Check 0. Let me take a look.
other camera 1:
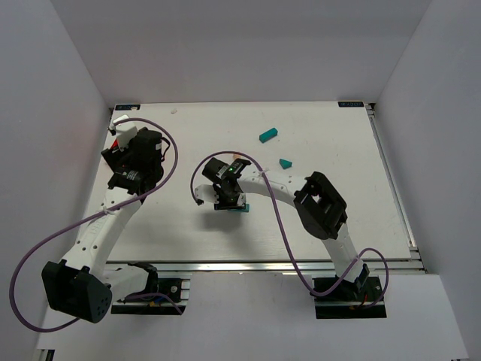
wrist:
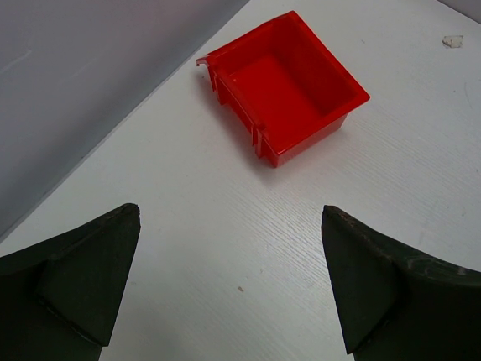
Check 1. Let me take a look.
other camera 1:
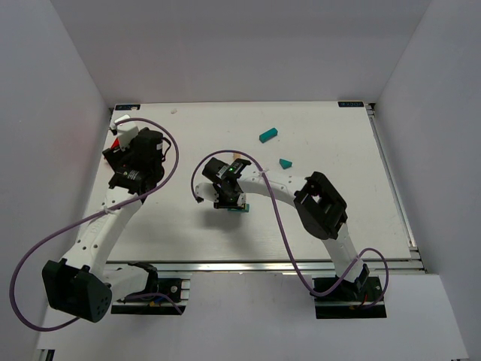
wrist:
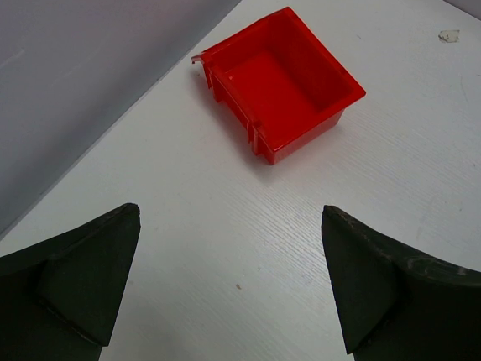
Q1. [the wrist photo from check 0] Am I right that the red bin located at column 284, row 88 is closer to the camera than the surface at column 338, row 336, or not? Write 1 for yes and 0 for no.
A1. 0

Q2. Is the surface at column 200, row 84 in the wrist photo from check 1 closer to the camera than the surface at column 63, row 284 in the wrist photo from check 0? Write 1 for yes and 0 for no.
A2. 0

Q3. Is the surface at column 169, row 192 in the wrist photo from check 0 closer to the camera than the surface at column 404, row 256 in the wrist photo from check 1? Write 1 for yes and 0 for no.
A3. 0

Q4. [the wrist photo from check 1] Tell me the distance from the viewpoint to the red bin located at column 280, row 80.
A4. Around 0.434 metres.

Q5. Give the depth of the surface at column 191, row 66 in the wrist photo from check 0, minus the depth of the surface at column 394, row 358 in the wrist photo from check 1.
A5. 0.375 metres.

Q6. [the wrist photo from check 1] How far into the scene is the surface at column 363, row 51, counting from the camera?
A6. Around 0.447 metres.

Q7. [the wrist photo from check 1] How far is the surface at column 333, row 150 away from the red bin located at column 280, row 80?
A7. Around 0.116 metres.

